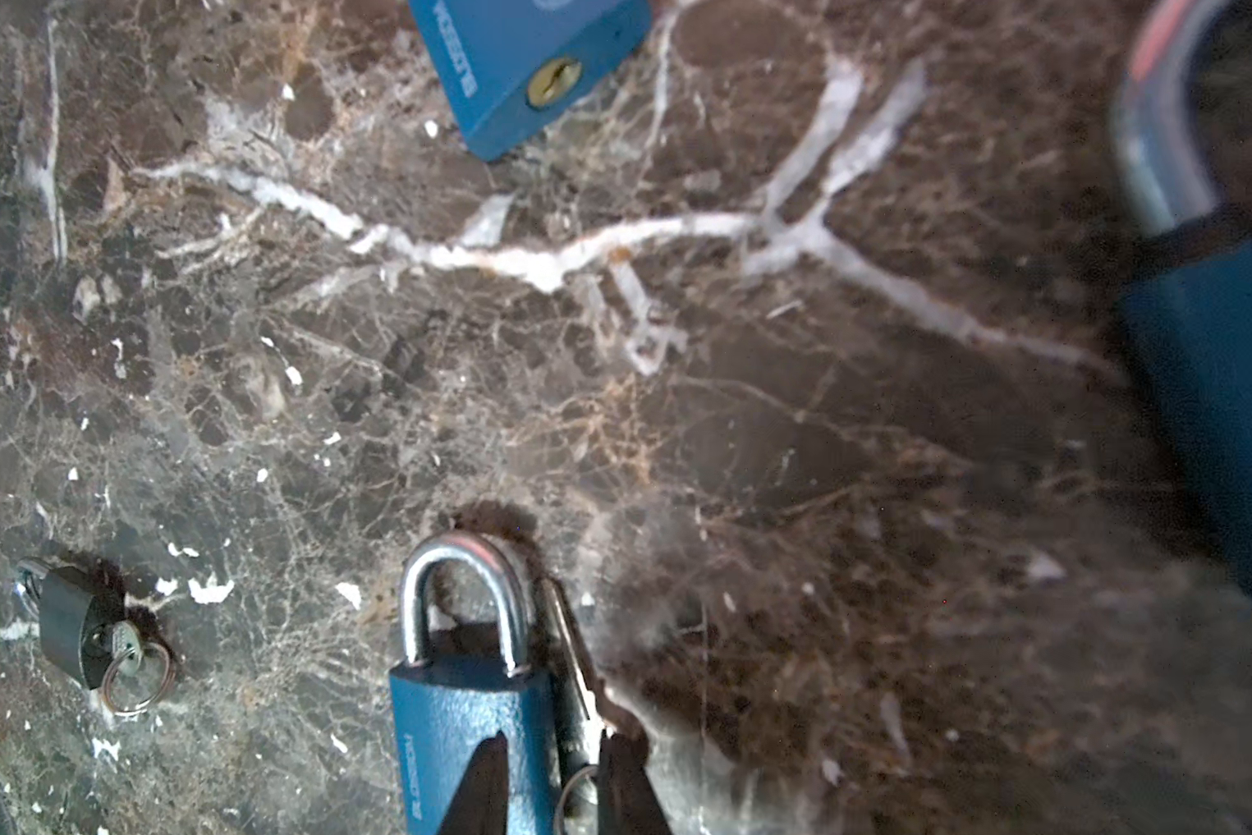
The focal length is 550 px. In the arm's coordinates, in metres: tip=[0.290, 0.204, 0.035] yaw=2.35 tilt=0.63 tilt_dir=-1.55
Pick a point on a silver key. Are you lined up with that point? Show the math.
Silver key: at (571, 689)
Spot straight below the gripper: (591, 707)
Gap right in the picture ≈ -0.004 m
Gap up in the picture ≈ 0.003 m
Picture right, in the arm's axes = (cos(yaw), sin(yaw)) = (cos(2.35), sin(2.35)) = (-0.703, 0.711)
Picture up, in the arm's axes = (-sin(yaw), cos(yaw)) = (-0.711, -0.703)
Move = gap right · picture right + gap up · picture up = -0.004 · (-0.703, 0.711) + 0.003 · (-0.711, -0.703) = (0.001, -0.005) m
New position = tip + move = (0.290, 0.204) + (0.001, -0.005) = (0.291, 0.199) m
Distance to move = √(0.001² + (-0.005)²) = 0.005 m
Lined up (within 0.02 m)? 0.005 < 0.02, so yes
